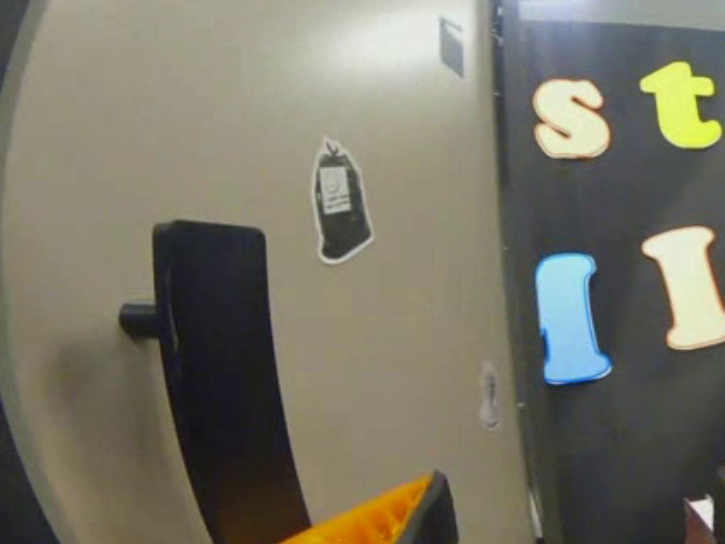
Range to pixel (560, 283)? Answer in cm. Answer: About 99.9 centimetres
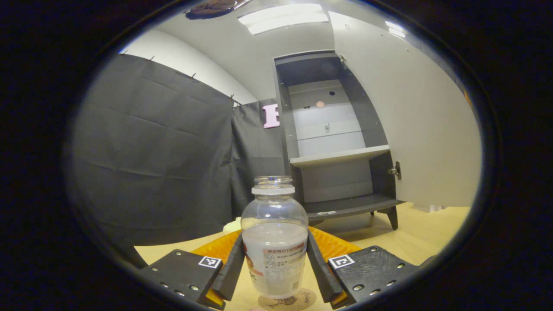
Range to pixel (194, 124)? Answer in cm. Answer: About 100.1 centimetres
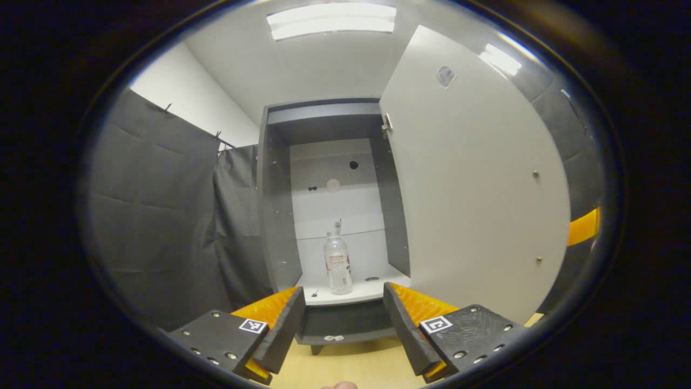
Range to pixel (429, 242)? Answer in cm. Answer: About 32.7 centimetres
